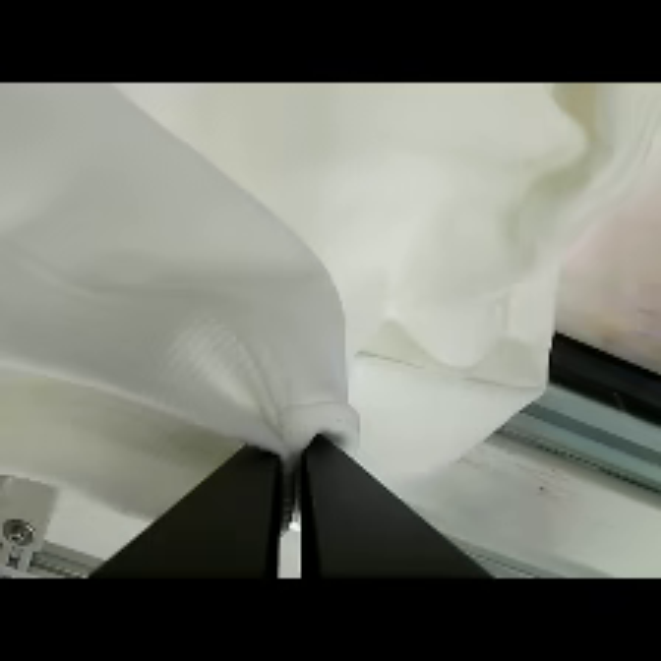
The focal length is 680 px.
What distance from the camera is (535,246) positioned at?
29.2cm

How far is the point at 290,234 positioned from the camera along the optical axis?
291 mm

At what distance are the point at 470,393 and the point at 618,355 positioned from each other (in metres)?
0.08

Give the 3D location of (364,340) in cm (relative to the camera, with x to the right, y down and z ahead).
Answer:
(3.8, -1.3, 32.8)

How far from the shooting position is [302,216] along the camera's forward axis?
0.29m

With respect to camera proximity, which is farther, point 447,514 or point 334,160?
point 447,514

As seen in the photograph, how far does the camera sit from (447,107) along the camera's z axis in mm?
273

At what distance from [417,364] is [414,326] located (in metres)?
0.03

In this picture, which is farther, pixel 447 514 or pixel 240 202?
pixel 447 514

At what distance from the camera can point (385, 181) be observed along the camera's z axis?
28.9 centimetres

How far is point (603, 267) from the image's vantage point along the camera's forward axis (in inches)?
12.77

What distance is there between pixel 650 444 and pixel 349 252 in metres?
0.21

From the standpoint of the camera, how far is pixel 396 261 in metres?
0.31

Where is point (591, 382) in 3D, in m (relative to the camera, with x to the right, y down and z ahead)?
(0.162, 0.008, 0.359)

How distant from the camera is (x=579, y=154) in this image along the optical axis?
270 mm

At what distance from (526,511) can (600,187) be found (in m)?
0.20

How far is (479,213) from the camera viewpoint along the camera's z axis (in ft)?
0.97

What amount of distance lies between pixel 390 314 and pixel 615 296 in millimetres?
112

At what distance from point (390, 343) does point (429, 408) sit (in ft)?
0.15

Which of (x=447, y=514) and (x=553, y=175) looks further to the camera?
(x=447, y=514)

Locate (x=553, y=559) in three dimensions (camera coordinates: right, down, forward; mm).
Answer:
(164, 118, 416)
